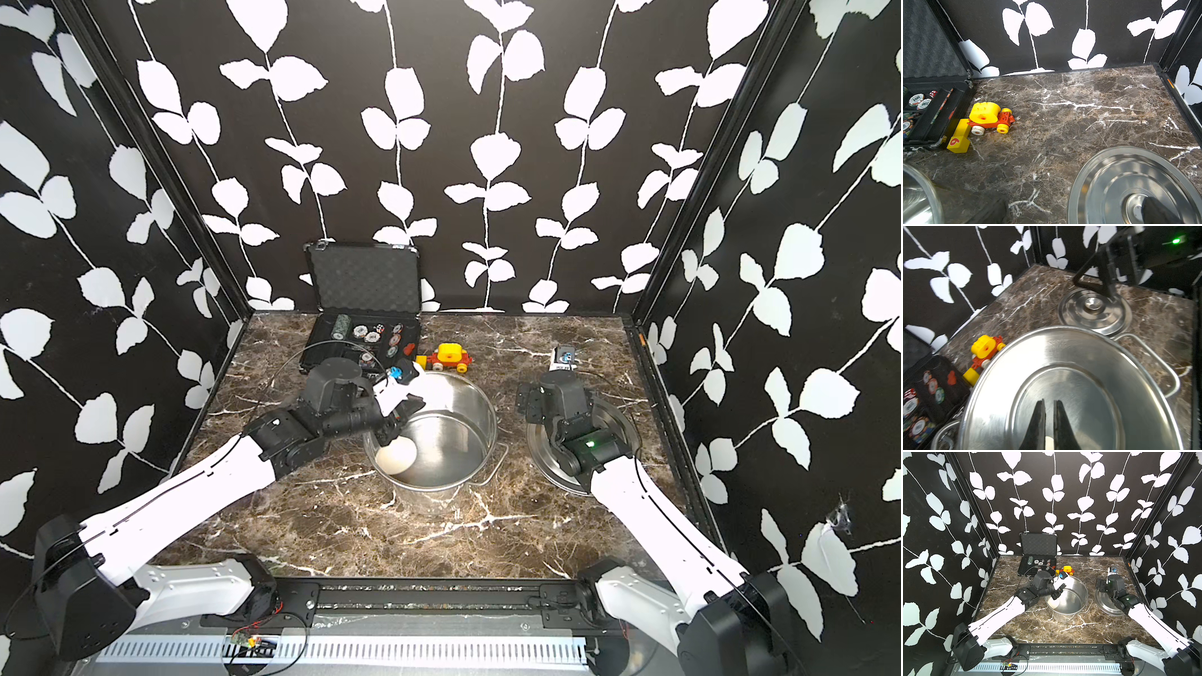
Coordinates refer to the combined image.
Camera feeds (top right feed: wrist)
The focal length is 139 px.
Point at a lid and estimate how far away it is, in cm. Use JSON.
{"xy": [1112, 178], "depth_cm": 29.0}
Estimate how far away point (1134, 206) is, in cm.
25.0
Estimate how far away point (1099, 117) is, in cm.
38.3
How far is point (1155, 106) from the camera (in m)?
0.397
